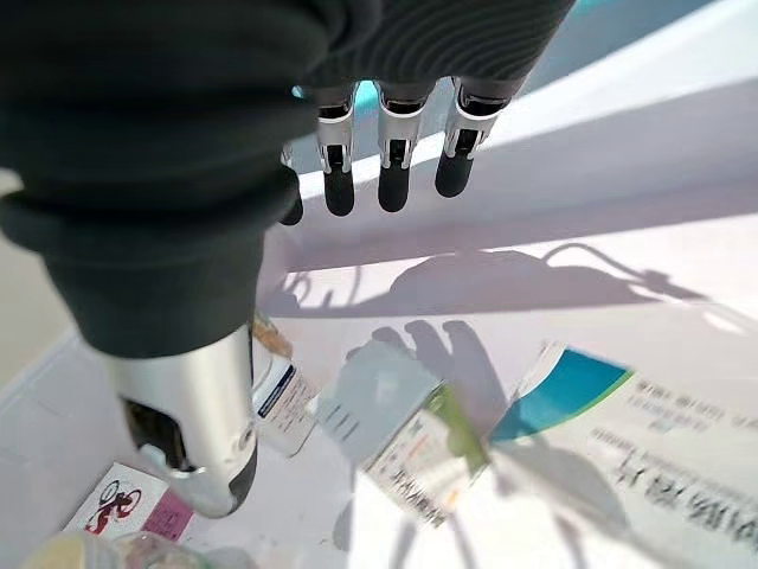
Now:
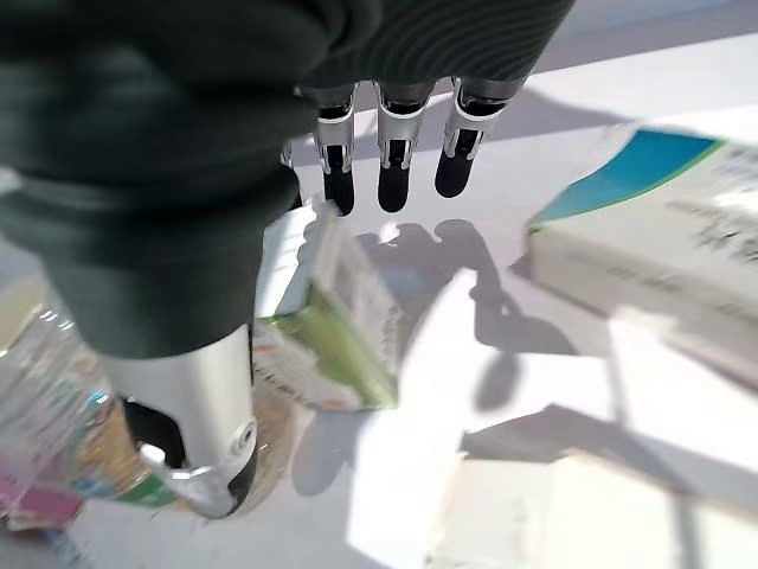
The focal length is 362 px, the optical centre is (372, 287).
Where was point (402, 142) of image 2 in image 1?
on the gripper
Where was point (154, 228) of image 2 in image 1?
on the gripper
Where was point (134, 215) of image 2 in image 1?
on the gripper
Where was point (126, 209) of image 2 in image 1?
on the gripper
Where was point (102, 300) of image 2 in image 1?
on the gripper
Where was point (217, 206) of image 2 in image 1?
on the gripper
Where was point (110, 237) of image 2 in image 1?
on the gripper
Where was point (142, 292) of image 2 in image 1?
on the gripper
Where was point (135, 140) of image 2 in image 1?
on the gripper
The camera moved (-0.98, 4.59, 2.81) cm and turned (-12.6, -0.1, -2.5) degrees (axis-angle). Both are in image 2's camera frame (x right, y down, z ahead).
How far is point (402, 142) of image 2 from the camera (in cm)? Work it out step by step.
Match in image 1: it moves with the camera, so can't triangulate
Depth by eye ~ 10.3 cm
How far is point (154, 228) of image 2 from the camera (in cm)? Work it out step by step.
Match in image 1: it moves with the camera, so can't triangulate
Depth by eye ~ 3.7 cm
